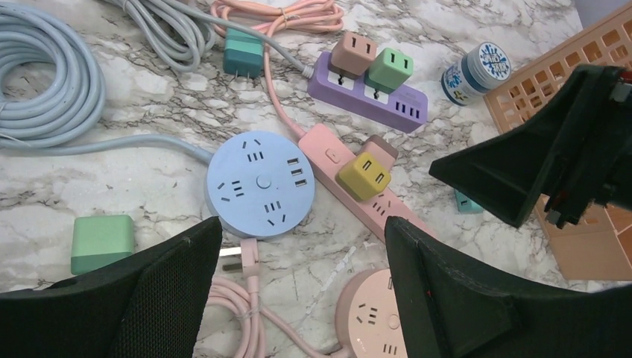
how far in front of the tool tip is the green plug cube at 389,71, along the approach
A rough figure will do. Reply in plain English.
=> Still 10 inches.
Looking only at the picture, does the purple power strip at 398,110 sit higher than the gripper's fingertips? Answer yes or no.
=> Yes.
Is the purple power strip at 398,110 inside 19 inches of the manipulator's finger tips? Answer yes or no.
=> yes
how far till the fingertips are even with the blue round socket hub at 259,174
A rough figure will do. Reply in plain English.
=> I'd say 5 inches.
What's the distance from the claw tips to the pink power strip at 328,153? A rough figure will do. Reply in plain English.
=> My estimate: 8 inches.
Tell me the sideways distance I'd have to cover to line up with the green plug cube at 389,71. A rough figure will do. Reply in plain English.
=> Just about 4 inches right.
